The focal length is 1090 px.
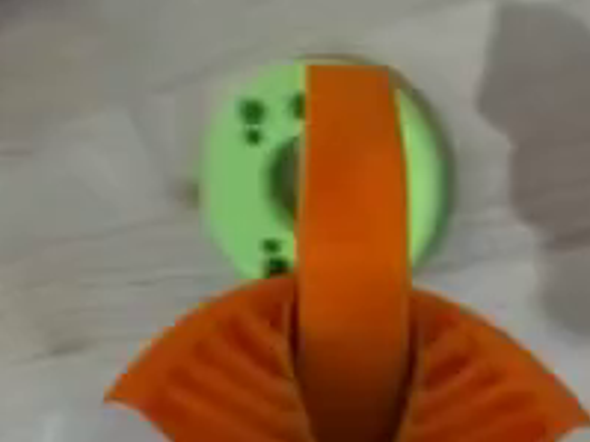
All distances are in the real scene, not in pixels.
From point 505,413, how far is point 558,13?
253 millimetres

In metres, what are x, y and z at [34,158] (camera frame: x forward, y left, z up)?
(0.445, 0.105, 0.025)

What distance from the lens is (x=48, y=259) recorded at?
0.450 meters

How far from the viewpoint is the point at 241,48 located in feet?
1.333

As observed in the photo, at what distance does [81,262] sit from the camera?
446 mm

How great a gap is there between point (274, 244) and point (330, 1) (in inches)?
3.54

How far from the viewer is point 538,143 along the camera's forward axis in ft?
1.235

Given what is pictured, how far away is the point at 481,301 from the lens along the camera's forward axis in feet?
1.287

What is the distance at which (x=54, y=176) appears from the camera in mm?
443

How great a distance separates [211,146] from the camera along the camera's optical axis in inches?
15.56

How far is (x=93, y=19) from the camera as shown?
42.4 cm

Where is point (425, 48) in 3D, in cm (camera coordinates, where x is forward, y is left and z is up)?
(38.4, -4.6, 6.1)

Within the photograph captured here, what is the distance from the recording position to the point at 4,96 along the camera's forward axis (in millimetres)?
443

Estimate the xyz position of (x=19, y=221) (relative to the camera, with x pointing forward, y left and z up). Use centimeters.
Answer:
(45.2, 11.3, 0.0)
